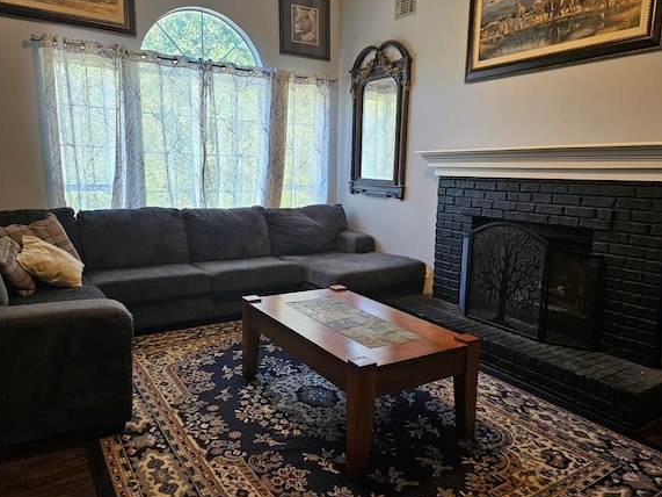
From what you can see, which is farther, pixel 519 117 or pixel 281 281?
pixel 281 281

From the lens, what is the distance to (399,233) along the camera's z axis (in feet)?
14.8

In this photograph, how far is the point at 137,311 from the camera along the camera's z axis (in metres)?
3.47

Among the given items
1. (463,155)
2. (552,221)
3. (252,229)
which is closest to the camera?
(552,221)

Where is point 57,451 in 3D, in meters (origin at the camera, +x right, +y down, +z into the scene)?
(-1.16, 0.86, 2.10)

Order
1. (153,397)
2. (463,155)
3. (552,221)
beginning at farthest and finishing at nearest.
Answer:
(463,155) > (552,221) > (153,397)

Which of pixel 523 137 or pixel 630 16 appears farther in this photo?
pixel 523 137

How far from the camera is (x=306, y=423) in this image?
237 cm

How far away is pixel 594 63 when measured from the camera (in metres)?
2.88

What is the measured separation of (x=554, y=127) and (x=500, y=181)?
49 centimetres

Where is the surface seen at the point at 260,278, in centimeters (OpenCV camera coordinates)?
(-56, 24, 391)

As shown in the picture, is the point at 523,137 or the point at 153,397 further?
the point at 523,137

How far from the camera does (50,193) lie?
3.89 m

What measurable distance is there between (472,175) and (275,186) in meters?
1.99

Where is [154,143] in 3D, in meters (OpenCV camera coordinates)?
(-1.50, -0.89, 4.24)

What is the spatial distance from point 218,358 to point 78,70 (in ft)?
8.23

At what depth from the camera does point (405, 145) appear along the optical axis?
435 centimetres

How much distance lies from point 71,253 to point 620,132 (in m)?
3.52

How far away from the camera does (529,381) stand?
283 cm

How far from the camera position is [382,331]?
7.80 feet

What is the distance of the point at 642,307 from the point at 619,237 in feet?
1.31

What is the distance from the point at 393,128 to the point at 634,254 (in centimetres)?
240

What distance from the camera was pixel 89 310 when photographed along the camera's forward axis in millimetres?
2120
